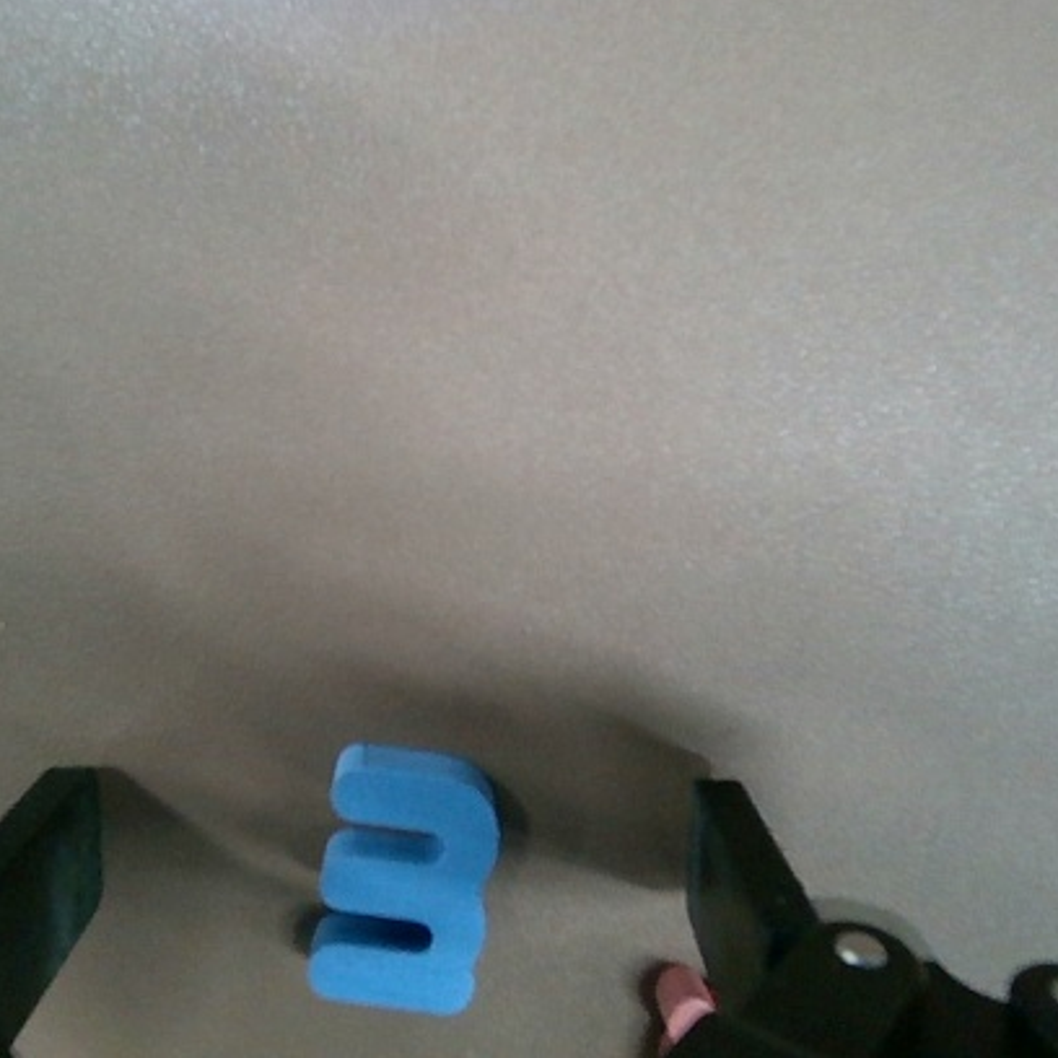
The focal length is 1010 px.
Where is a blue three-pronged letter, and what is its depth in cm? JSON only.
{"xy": [403, 885], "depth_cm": 14.0}
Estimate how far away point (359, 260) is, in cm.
13.4
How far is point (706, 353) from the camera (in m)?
0.14
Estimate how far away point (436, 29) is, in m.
0.13
